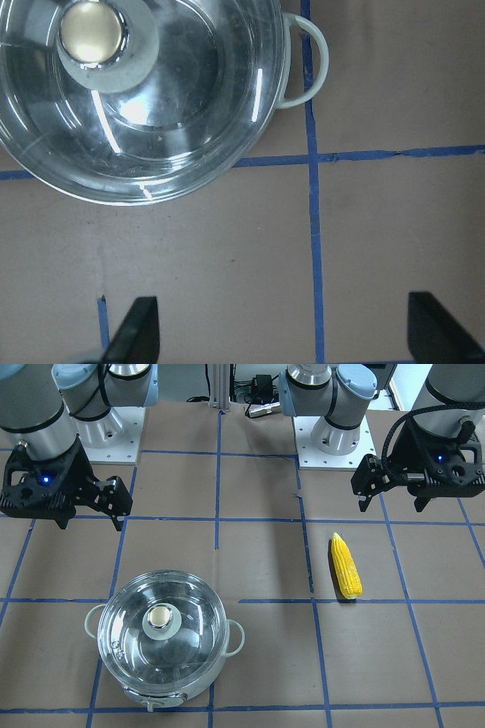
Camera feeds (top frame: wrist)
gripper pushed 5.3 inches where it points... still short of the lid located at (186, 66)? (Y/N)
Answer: Y
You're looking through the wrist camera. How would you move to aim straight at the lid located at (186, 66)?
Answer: Left: 2.9 inches, up: 4.5 inches
